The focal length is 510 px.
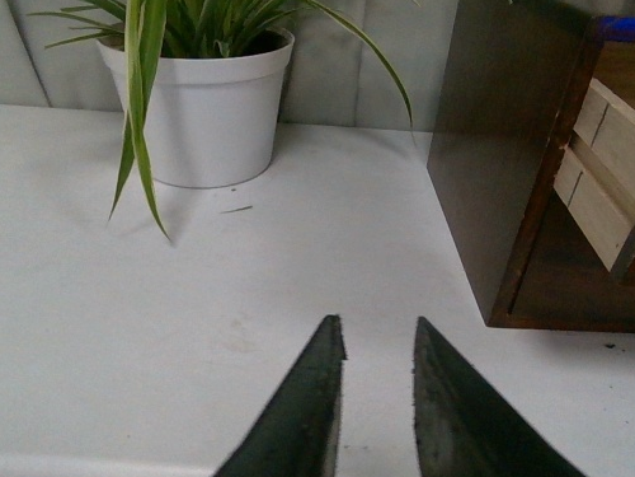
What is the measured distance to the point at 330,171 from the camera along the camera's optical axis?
54.8cm

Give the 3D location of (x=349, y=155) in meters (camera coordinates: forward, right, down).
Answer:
(0.584, 0.037, -0.095)

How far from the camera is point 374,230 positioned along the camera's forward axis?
1.503 feet

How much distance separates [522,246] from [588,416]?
10.8 centimetres

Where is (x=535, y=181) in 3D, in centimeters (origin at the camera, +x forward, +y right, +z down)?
(29.1, 12.6, -3.3)

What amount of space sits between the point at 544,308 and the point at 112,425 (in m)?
0.280

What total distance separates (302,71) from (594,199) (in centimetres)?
42.3

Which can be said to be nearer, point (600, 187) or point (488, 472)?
point (488, 472)

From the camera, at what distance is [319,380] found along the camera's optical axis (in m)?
0.078

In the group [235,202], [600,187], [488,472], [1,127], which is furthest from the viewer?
[1,127]

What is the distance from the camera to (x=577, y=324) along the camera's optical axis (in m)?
0.351

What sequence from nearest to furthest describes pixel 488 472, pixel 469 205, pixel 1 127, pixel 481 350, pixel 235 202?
pixel 488 472
pixel 481 350
pixel 469 205
pixel 235 202
pixel 1 127

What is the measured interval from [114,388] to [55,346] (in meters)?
0.057

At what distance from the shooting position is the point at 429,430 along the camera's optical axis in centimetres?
8.5

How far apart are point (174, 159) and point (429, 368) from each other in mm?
433

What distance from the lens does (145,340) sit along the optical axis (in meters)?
0.332

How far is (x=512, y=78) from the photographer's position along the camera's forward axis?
1.095 ft

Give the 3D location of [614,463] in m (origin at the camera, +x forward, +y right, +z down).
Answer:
(0.275, 0.163, 0.124)

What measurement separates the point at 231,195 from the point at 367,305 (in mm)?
194

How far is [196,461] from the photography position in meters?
0.264

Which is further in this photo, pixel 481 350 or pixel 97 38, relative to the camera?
pixel 97 38

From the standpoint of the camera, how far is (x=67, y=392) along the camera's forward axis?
0.971 ft

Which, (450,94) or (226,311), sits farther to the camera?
(450,94)
